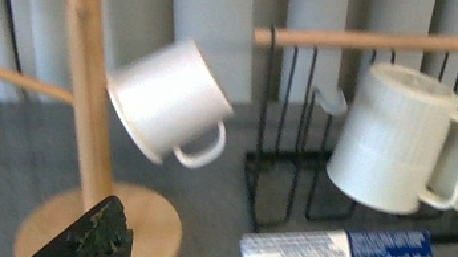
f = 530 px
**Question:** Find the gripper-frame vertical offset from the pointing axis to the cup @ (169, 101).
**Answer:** Down: 11.7 cm.

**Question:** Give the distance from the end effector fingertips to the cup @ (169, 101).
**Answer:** 27.8 cm.

